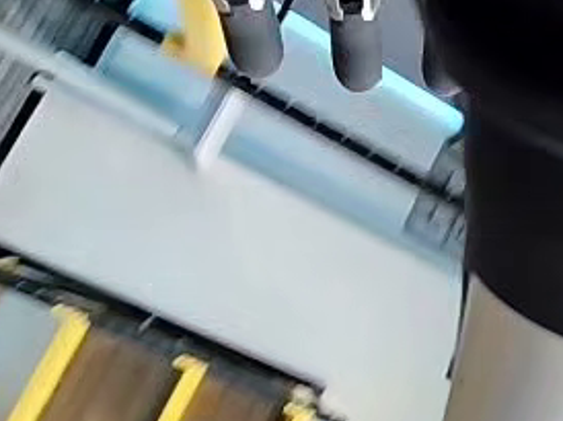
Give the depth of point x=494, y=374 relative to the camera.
0.12 meters
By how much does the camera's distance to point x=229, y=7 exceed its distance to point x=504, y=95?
0.14 meters
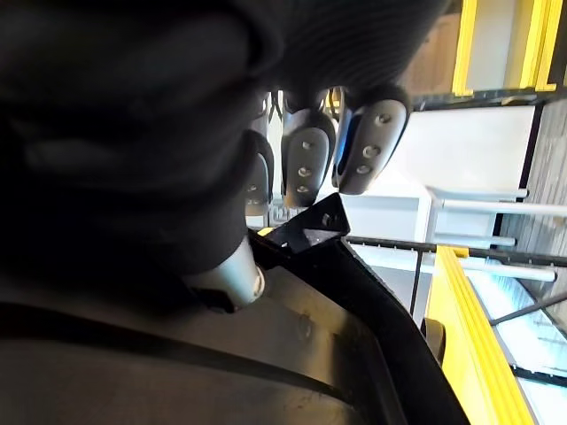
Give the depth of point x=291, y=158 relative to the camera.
0.11 meters
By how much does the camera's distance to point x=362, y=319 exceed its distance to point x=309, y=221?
0.03 meters
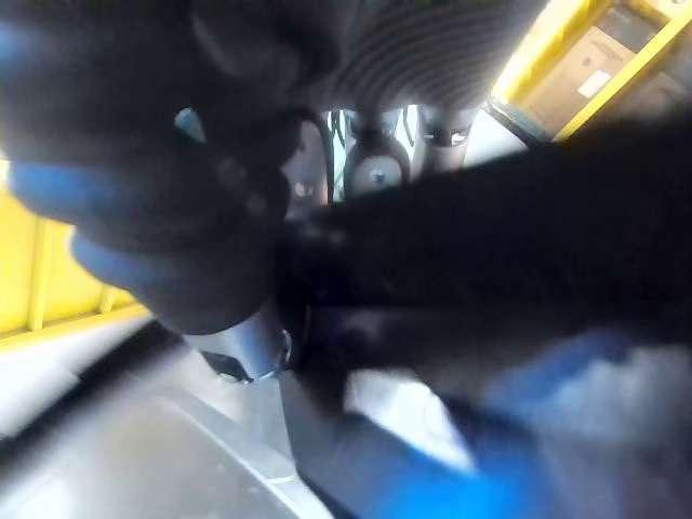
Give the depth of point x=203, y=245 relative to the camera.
0.07 meters
